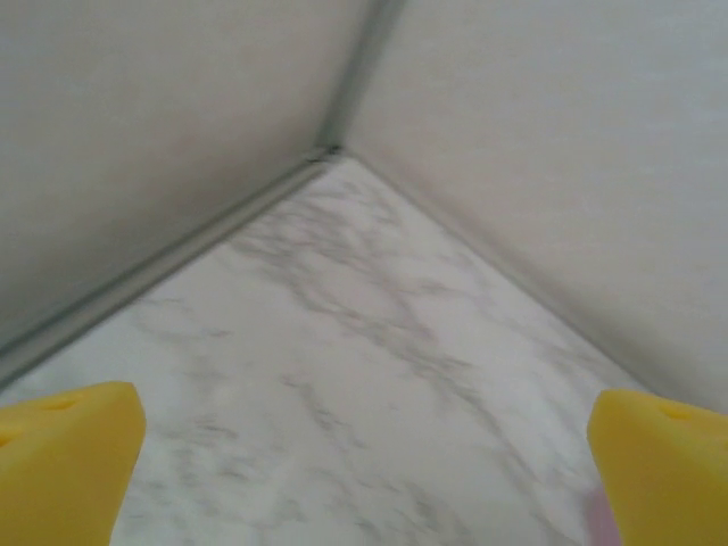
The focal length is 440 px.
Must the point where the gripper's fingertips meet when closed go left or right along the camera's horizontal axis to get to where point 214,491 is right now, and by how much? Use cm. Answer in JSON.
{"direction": "left", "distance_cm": 11.1}

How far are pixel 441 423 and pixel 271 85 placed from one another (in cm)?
38.7

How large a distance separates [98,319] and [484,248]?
47.8 cm

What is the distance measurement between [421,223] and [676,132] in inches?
11.77

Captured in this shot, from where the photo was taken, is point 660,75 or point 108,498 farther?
point 660,75

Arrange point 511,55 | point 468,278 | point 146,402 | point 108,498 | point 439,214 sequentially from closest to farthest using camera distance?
1. point 108,498
2. point 146,402
3. point 511,55
4. point 468,278
5. point 439,214

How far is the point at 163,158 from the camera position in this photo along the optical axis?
395mm

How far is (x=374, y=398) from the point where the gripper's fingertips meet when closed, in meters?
0.342

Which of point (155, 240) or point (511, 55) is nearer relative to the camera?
point (155, 240)

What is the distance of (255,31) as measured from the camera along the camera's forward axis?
1.243 feet

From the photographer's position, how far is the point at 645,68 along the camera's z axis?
43.5cm

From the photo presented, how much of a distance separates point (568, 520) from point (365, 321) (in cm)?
27.8

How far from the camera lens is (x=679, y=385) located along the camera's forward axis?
1.971ft

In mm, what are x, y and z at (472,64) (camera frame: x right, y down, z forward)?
(130, -244, 518)

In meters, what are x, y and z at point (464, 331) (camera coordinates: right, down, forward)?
(0.121, 0.070, 0.524)

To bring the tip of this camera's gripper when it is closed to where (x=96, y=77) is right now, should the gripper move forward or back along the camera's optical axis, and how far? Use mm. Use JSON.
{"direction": "forward", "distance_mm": 184}

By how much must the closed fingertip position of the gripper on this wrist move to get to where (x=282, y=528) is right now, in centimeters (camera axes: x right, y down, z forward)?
(-6.1, 16.3, 23.5)

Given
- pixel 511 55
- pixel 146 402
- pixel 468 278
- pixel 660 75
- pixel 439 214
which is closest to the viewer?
pixel 146 402

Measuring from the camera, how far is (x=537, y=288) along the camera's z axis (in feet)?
2.041

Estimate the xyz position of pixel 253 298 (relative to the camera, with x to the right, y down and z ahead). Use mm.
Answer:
(-107, 26, 436)

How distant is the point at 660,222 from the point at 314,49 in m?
0.437

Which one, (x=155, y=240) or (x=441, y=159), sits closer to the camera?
(x=155, y=240)

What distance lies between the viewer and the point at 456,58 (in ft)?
1.720

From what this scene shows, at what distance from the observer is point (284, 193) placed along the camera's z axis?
1.788 feet

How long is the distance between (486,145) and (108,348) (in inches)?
18.59

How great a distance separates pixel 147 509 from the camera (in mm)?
305

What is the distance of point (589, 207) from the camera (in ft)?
1.754
